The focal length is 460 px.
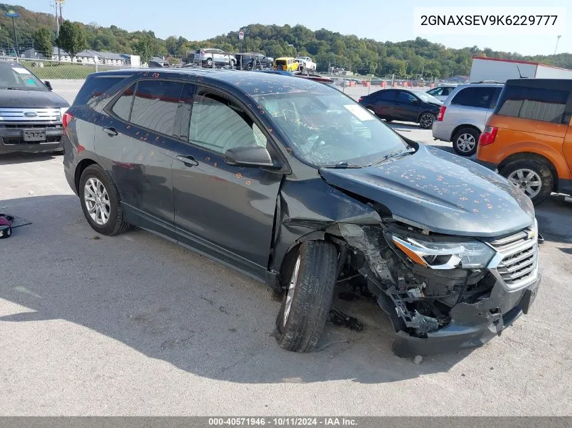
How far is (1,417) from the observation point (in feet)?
8.48

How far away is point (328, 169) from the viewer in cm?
338

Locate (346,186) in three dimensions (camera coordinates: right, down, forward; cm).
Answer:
(42, -19, 320)

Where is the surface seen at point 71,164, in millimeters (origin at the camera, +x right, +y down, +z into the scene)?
(-2476, -570, 5328)

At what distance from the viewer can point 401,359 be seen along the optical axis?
3.28 metres

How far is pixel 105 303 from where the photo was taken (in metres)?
3.83

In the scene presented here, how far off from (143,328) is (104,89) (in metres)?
2.86

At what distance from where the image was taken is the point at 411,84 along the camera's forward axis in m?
39.6

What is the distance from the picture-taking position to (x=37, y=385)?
2.87 meters

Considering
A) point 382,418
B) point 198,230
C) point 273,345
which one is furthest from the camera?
point 198,230

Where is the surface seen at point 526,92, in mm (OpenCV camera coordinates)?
(3745, -1883, 7176)

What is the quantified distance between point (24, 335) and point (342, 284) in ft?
7.85

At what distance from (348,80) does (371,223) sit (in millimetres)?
34323

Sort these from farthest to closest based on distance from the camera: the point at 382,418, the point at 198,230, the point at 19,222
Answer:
1. the point at 19,222
2. the point at 198,230
3. the point at 382,418

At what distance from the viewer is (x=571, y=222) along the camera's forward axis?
6664mm

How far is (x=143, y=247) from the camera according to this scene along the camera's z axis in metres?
4.96

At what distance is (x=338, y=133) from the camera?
3.99m

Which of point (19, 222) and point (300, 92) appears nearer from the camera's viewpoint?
point (300, 92)

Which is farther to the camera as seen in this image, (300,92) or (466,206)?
(300,92)

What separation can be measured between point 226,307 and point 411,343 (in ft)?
5.25

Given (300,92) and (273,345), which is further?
(300,92)

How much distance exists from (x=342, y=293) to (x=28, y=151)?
6980 millimetres

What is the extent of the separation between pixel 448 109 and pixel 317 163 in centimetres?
936
